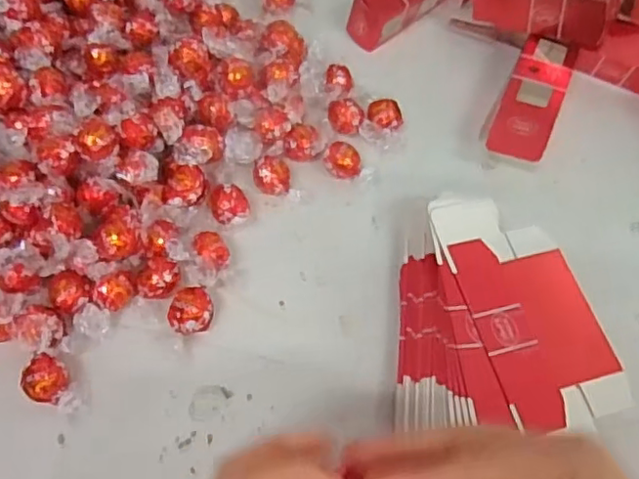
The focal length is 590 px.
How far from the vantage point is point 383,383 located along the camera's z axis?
403 millimetres

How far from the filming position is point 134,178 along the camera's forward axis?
1.374 feet

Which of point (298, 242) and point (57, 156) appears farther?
point (298, 242)

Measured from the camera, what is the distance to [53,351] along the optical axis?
0.395 meters

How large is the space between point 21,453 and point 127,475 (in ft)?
0.229

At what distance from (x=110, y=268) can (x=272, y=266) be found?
0.114m

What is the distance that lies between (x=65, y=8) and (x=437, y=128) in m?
0.335

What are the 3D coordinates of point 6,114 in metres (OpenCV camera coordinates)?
(-0.242, -0.096, 0.459)

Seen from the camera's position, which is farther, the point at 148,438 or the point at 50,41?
the point at 50,41

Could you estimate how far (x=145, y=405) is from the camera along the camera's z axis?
39.4 centimetres

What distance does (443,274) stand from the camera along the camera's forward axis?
0.395 metres

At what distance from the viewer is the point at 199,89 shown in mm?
459

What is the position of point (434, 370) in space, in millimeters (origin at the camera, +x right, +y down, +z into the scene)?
(72, 83, 374)

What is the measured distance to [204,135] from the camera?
43.8 centimetres

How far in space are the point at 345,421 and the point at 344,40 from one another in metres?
0.341

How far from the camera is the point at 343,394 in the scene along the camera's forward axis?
1.318ft

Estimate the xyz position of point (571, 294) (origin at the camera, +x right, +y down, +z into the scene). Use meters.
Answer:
(0.166, 0.036, 0.392)

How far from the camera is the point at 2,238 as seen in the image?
40.4 cm

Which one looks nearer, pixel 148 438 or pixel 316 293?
pixel 148 438

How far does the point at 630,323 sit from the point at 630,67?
0.228 m

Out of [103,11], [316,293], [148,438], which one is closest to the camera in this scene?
[148,438]

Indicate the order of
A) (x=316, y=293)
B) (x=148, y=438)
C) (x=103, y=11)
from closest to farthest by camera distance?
(x=148, y=438) < (x=316, y=293) < (x=103, y=11)

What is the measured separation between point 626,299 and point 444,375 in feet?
0.556
